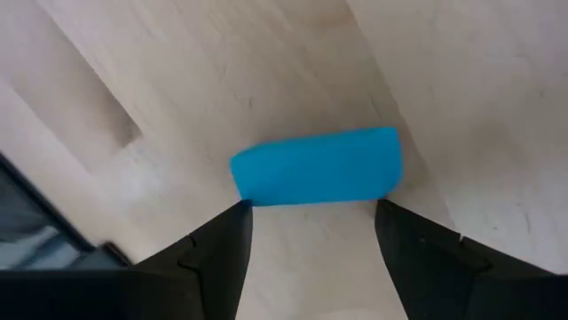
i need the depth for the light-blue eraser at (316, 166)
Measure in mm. 94 millimetres
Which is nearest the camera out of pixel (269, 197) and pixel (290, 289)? pixel (269, 197)
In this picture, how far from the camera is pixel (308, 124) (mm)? 104 millimetres
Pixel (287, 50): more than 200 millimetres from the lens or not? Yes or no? no
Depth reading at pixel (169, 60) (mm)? 109 millimetres
